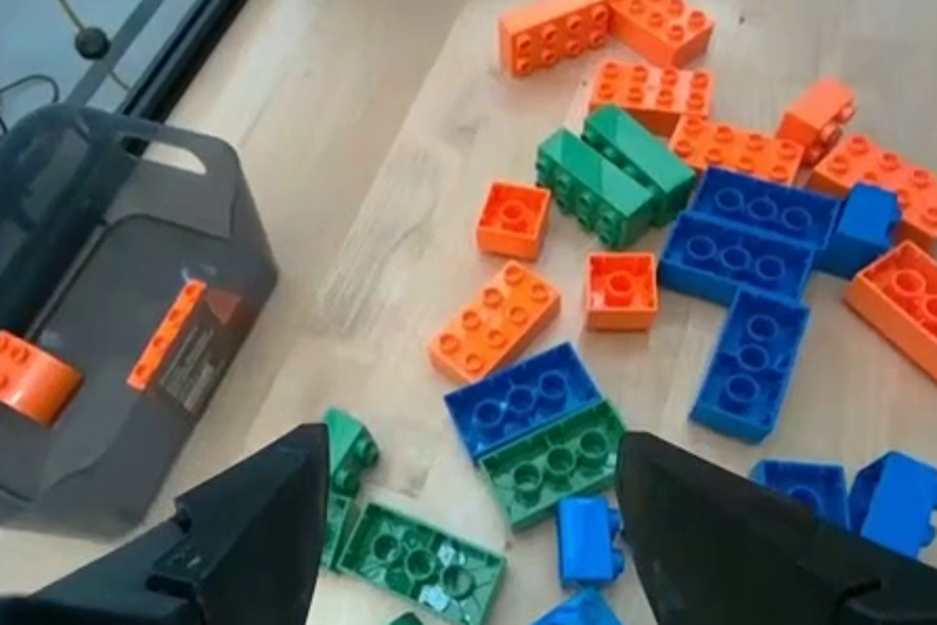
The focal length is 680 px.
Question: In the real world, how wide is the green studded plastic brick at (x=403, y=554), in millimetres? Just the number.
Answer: 31

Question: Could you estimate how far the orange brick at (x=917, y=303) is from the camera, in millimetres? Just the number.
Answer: 304

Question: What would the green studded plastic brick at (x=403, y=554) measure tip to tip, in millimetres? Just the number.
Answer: 67

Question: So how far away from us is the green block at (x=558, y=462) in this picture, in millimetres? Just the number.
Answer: 305

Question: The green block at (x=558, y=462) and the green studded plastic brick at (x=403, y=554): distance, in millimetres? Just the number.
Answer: 80

